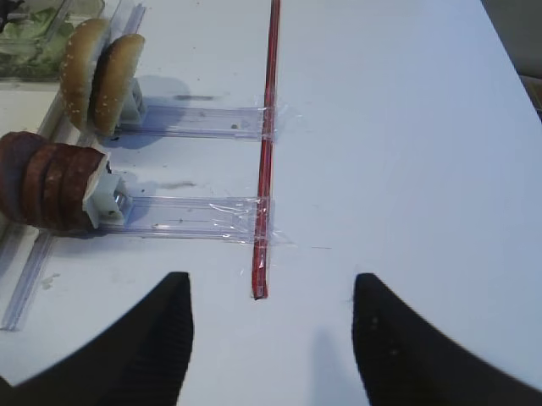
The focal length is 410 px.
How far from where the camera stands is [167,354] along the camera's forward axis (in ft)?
0.315

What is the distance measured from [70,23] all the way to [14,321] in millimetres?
310

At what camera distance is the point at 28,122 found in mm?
389

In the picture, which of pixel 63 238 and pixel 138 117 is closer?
pixel 63 238

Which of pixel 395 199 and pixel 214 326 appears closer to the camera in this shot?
pixel 214 326

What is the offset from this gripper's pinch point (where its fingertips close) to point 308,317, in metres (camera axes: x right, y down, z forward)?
(0.025, 0.056, 0.170)

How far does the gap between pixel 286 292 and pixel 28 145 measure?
8.21 inches

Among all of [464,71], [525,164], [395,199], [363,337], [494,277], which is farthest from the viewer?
[464,71]

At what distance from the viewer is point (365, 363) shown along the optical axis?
0.106 metres

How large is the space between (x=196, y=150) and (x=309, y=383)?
0.712 ft

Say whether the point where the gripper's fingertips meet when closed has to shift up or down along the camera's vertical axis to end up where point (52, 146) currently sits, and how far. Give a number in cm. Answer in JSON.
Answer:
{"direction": "up", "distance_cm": 6.4}

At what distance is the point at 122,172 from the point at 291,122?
0.164 m

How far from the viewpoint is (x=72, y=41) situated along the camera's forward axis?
313 millimetres

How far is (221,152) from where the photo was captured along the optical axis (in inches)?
14.92

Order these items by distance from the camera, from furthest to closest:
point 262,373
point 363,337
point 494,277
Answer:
point 494,277 > point 262,373 > point 363,337

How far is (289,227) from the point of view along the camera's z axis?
332 mm

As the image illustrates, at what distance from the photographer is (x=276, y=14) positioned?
1.685 feet

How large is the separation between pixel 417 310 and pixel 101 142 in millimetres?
304

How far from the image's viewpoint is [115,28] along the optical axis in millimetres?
487

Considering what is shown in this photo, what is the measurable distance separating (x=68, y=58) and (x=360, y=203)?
25.3 cm

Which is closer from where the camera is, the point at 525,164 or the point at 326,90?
the point at 525,164

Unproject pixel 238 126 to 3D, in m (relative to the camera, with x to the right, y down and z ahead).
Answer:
(-0.034, -0.062, 0.399)

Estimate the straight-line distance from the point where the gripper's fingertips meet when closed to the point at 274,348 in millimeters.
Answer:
174

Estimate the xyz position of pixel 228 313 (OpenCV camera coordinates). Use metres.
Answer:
(-0.032, 0.086, 0.290)

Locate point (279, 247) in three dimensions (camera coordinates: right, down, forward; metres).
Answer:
(0.004, 0.045, 0.322)

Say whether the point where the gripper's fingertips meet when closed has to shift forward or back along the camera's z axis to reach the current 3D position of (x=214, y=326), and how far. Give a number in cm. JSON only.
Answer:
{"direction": "forward", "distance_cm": 16.6}

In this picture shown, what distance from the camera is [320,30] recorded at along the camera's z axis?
19.53 inches
